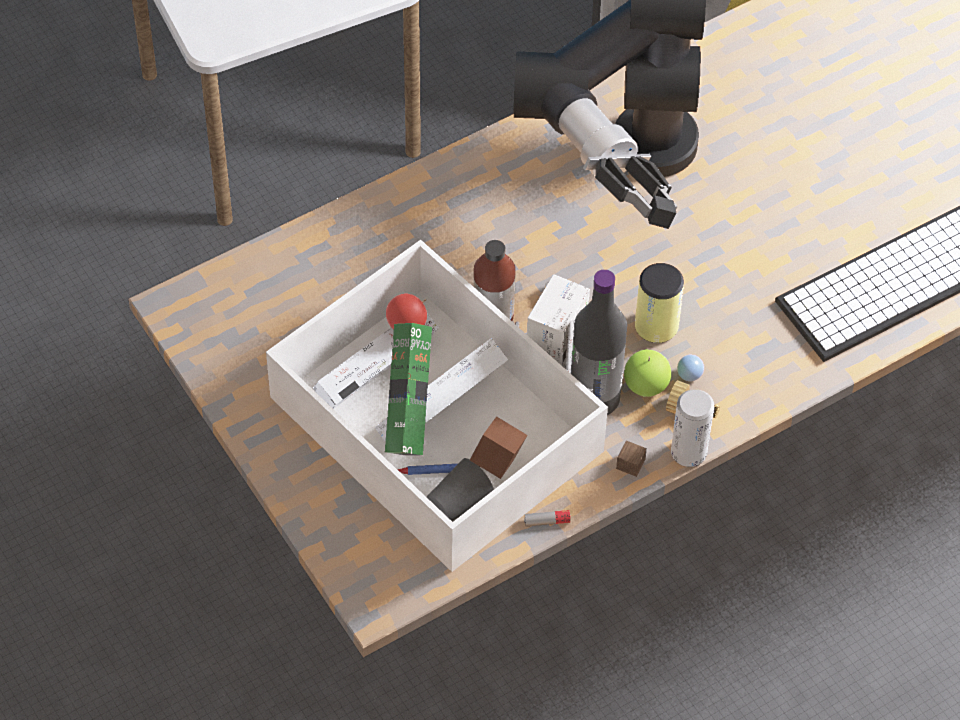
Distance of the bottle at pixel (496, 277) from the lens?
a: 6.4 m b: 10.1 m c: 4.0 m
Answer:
c
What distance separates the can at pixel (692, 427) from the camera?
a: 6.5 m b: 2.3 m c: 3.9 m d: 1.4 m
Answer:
c
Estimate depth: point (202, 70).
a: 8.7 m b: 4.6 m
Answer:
b
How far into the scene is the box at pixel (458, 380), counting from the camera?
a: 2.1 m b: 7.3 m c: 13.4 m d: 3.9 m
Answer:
d
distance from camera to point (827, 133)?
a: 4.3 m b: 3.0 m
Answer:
a
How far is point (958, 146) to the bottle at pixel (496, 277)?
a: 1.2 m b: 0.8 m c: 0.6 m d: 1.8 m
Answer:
b
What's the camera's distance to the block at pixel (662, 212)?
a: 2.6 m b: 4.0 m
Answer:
b
